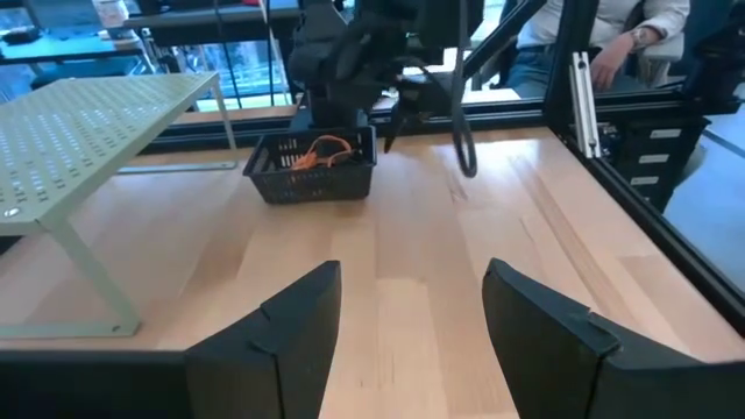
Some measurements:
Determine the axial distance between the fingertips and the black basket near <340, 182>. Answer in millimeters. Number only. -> 347
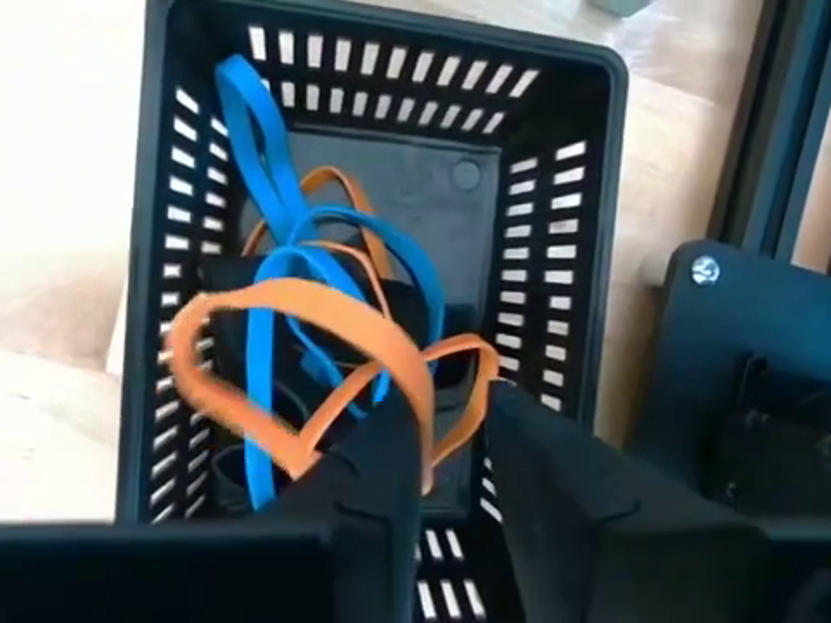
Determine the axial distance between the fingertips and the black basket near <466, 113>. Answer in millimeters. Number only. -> 82
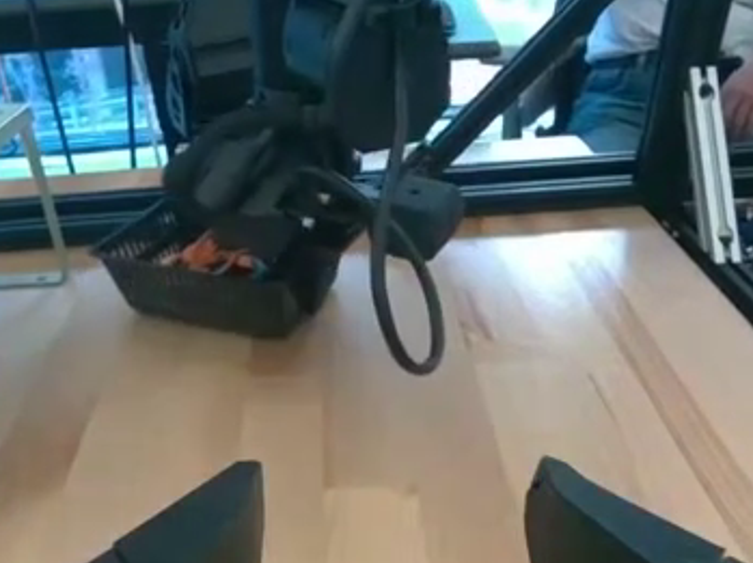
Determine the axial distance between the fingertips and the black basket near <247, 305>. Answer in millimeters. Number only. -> 353
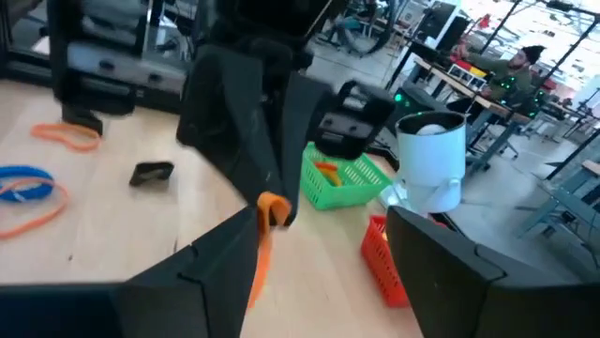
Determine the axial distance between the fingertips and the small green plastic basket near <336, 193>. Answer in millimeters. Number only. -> 314
